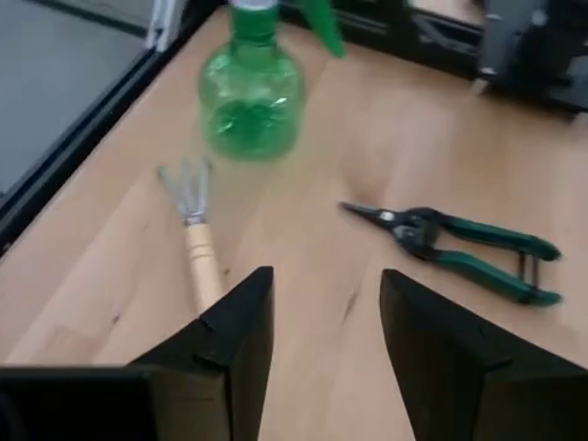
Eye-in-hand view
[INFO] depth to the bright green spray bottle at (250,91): 11.6 inches.
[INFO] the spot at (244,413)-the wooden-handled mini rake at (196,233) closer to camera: The spot at (244,413).
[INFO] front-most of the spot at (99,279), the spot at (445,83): The spot at (99,279).
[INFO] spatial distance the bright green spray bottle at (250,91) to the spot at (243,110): 0.6 inches.
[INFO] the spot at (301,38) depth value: 16.8 inches.
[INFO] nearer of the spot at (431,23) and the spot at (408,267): The spot at (408,267).
